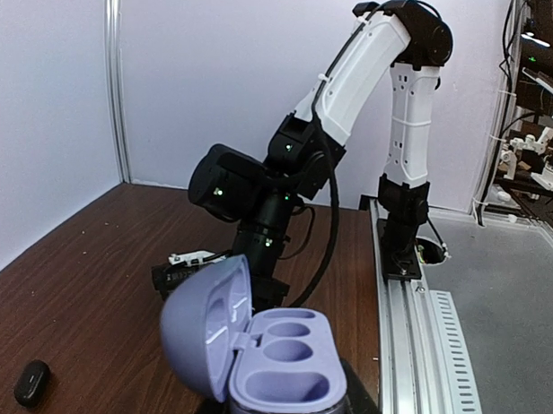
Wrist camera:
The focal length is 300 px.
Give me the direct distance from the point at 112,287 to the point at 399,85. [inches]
It comes to 21.5 in.
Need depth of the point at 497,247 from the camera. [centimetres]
It's 55.2 cm away.
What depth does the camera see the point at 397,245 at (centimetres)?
Somewhere near 52.0 cm.
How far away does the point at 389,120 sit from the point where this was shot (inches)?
The depth is 25.9 in.
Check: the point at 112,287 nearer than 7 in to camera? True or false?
False.
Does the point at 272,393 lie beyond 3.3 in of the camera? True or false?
False.
